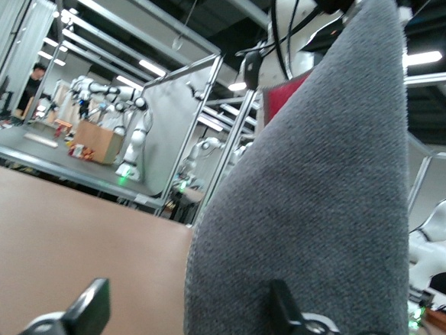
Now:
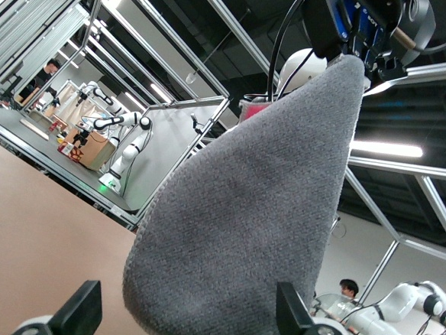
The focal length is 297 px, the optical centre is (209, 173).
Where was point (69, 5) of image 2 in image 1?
[31, 1]
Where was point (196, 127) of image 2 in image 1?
[195, 95]
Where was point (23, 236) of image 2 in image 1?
[55, 260]
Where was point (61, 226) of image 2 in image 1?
[90, 235]
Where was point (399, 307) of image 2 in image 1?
[444, 225]
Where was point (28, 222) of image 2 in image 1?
[57, 243]
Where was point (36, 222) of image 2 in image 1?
[65, 241]
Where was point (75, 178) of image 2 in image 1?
[93, 178]
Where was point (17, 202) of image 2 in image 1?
[42, 225]
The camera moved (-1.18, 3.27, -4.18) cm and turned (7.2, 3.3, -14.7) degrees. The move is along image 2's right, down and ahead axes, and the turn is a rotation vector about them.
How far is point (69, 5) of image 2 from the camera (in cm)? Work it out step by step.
Match in image 1: (31, 1)
Lens distortion: small
Corrected for the turn = (31, 1) rotated by (-7.2, -3.3, 14.7) degrees = (64, 4)
Parallax in x = 64 − 69 = -5 px, too small to triangulate
Estimated depth ≈ 179.4 cm
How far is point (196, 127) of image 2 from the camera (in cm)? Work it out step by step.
Match in image 1: (195, 95)
Lens distortion: small
Corrected for the turn = (195, 95) rotated by (-7.2, -3.3, 14.7) degrees = (194, 130)
Parallax in y = 130 − 127 = 3 px, too small to triangulate
Estimated depth ≈ 256.0 cm
